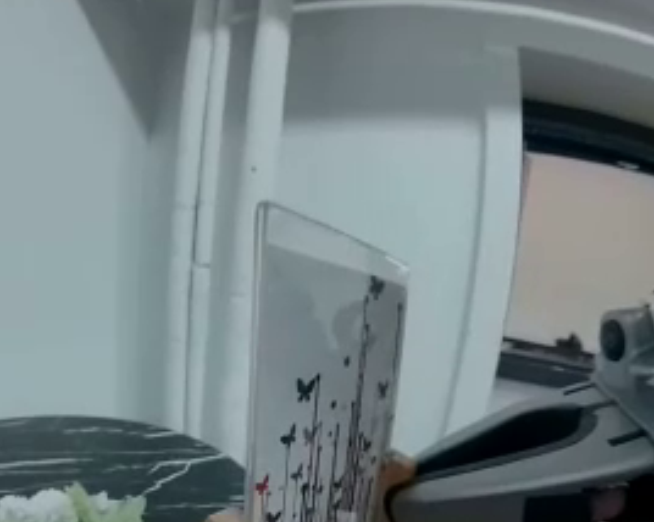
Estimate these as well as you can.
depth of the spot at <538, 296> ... 1382 mm.
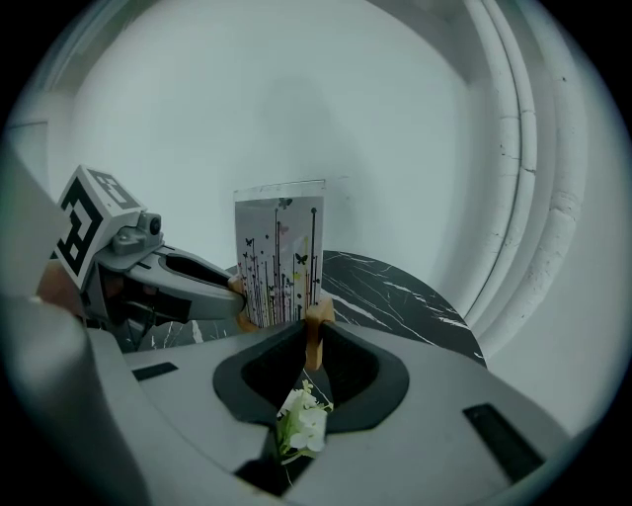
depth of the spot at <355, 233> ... 584 mm.
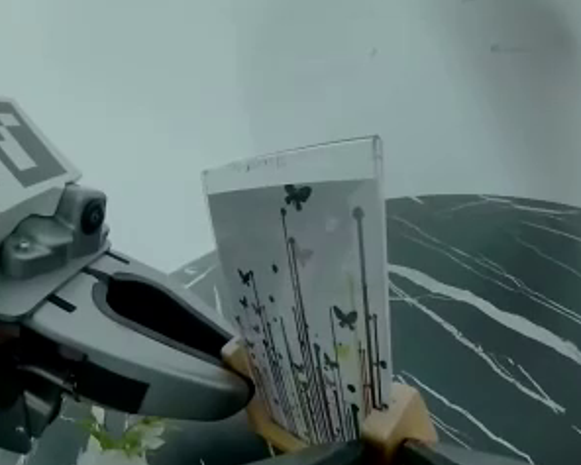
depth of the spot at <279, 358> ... 131 mm.
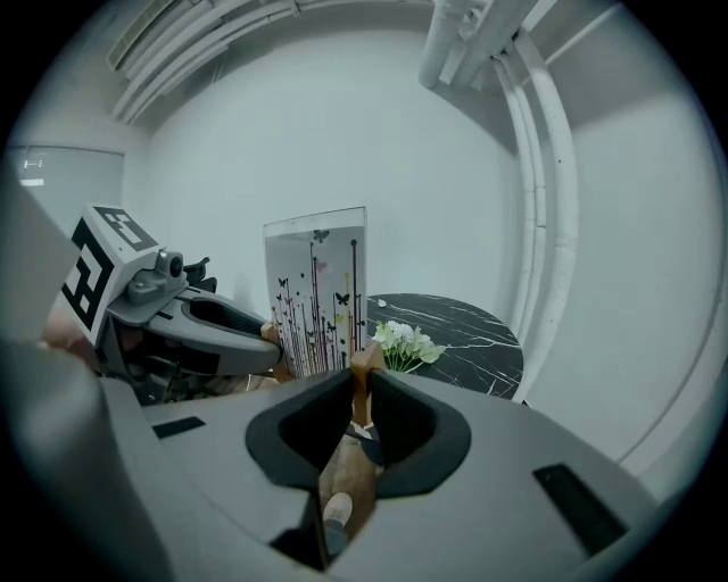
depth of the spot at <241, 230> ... 934 mm.
